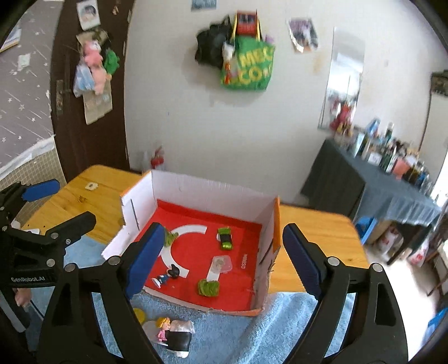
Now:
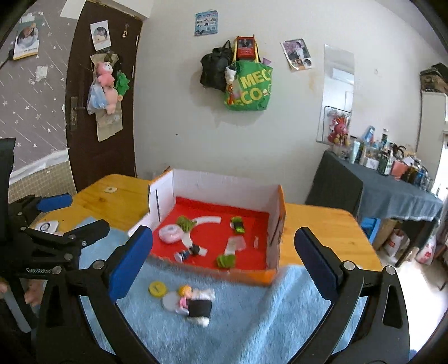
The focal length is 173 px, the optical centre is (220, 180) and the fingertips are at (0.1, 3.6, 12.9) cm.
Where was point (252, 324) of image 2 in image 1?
[232, 358]
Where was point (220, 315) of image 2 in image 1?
[200, 346]
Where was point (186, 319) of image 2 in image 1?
[166, 349]
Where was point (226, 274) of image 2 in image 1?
[207, 310]
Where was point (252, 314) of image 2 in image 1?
[233, 348]
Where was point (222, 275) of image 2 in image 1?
[202, 310]
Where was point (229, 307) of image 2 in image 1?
[209, 339]
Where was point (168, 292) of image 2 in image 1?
[147, 320]
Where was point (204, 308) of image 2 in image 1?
[183, 340]
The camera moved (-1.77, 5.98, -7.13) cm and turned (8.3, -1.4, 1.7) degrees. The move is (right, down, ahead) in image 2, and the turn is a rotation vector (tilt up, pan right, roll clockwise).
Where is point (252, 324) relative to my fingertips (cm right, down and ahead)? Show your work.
Match in image 1: (232, 358)
Lens distortion: too large to triangulate
Estimated depth ≈ 17.8 cm
Right of the camera ≈ 4.6 cm
Down from the camera ≈ 20.4 cm
From the fingertips = (right, down, depth) - fingertips = (4.6, 20.4, 17.8) - (0.1, 3.6, 12.9) = (4.5, 16.8, 4.9) cm
Between the fingers? no
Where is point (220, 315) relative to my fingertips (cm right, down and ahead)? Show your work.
Match in image 1: (200, 346)
Lens distortion: too large to triangulate
Estimated depth ≈ 19.5 cm
Right of the camera ≈ 0.0 cm
Down from the camera ≈ 19.6 cm
From the fingertips = (right, down, depth) - fingertips = (0.0, 19.6, 19.5) - (0.1, 3.6, 12.9) = (-0.1, 16.0, 6.6) cm
Between the fingers? no
